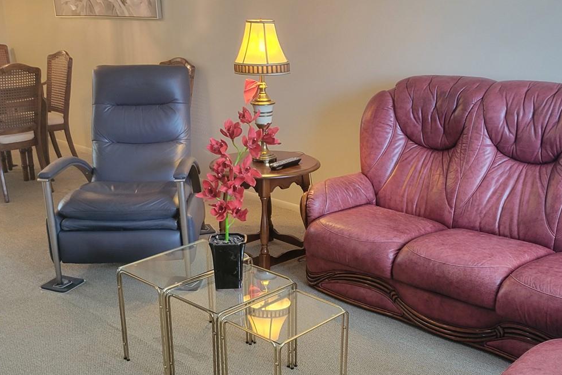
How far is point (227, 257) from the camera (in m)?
2.52
